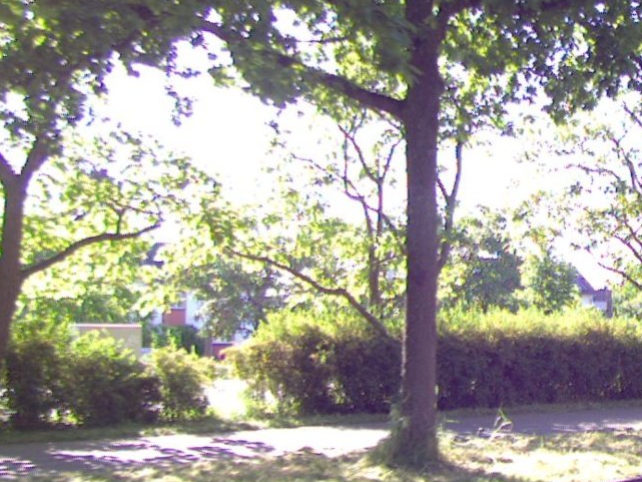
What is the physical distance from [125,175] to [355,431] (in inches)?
220

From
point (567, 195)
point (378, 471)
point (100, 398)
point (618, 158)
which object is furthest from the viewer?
point (567, 195)

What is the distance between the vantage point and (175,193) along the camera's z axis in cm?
1856

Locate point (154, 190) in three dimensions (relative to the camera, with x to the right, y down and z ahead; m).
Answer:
(-2.58, -0.74, 16.94)

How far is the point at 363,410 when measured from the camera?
18976mm

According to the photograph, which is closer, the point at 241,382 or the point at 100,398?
the point at 100,398

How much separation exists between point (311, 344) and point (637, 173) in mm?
9383

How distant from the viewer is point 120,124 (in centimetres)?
1673

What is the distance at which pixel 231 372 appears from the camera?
18.9 m

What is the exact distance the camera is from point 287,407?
62.1ft

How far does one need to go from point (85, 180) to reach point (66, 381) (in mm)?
3562

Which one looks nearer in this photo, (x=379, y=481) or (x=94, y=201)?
(x=379, y=481)

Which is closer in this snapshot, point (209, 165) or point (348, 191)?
point (209, 165)

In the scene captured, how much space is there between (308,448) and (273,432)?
3.32m

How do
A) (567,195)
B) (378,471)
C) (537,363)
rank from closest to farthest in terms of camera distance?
1. (378,471)
2. (537,363)
3. (567,195)

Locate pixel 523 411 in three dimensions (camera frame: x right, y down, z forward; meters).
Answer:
(3.95, 3.20, 19.02)

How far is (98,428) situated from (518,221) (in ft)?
37.7

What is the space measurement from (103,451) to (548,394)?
11.1m

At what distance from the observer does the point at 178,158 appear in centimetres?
1614

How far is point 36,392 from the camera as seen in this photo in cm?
1674

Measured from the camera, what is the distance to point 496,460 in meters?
10.4

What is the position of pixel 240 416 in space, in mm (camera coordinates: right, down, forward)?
(-1372, 2999, 18003)

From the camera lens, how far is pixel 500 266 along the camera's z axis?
63229 millimetres
